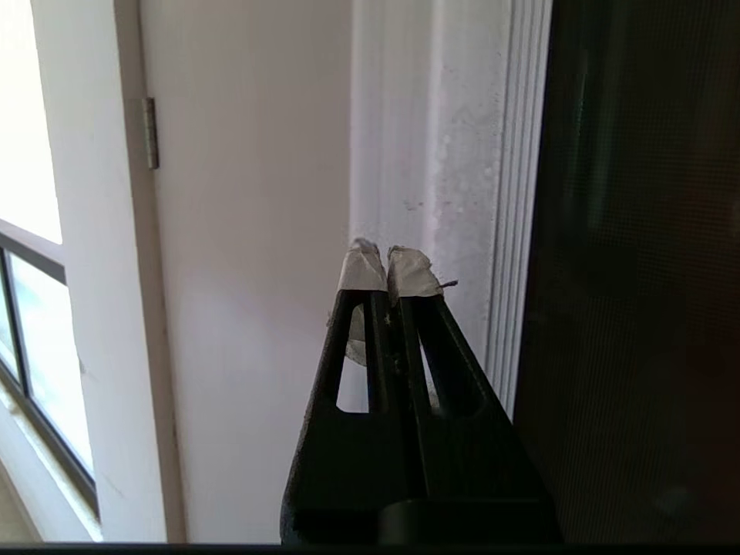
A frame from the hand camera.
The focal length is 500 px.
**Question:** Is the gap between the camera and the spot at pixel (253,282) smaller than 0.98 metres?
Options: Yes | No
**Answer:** Yes

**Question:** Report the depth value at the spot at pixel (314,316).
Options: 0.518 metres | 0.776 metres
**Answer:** 0.518 metres

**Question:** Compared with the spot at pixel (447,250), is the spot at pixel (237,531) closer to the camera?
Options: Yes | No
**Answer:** No

